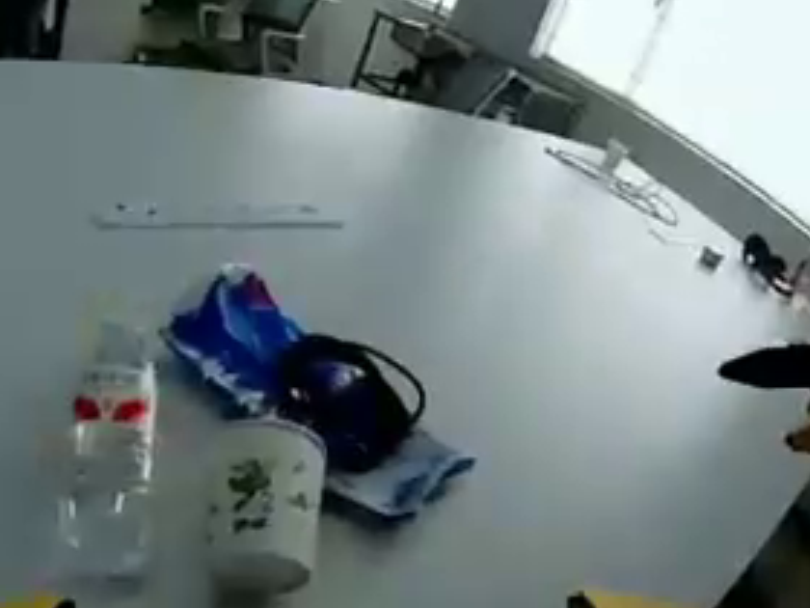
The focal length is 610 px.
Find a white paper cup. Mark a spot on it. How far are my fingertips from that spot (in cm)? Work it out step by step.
Where the fingertips would meet: at (311, 574), depth: about 12.4 cm
White paper cup: at (270, 458), depth: about 31.9 cm
Ahead = object depth - fingertip depth = 31.9 - 12.4 = 19.5 cm
Right of the fingertips: about -2.5 cm
Down from the fingertips: about 1.3 cm
Distance = sqrt(ahead^2 + right^2 + down^2) = sqrt(19.5^2 + (-2.5)^2 + 1.3^2) = 19.7 cm
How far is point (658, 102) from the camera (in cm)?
227.7
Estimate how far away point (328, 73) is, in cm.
380.2
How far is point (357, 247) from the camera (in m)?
0.683
